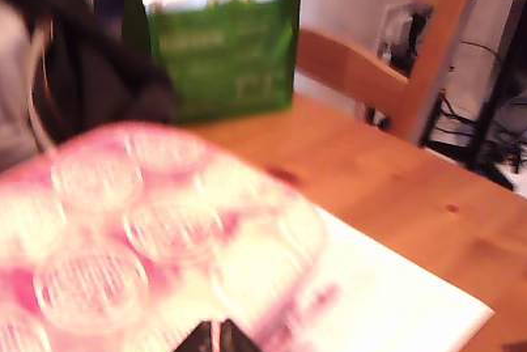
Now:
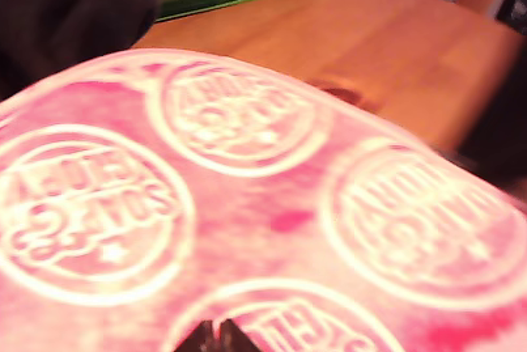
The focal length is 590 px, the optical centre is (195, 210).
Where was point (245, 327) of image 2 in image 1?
moved
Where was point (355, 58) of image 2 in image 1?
[300, 155]
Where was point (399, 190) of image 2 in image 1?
[257, 189]
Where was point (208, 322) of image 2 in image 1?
moved
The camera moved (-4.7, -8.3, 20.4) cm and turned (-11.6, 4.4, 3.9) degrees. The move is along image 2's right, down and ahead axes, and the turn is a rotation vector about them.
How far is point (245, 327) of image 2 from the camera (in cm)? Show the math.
Same point in image 1: it moved, so can't triangulate
Depth ≈ 12.3 cm
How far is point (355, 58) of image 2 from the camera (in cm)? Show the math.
Same point in image 1: (300, 155)
Lens distortion: small
With the camera's turn undone = (300, 155) rotated by (11.6, -4.4, -3.9) degrees = (249, 26)
Disparity in x = 249 − 355 = -106 px
Pixels from centre = 249 − 195 = 54 px
Depth = (focal length × move right − pixels from centre × move ahead) ÷ disparity = (590 × (-4.7) − 54 × 20.4) ÷ (-106) = (-2773 − 1101.6) ÷ (-106) = -3874.6 ÷ (-106) = 36.6 cm
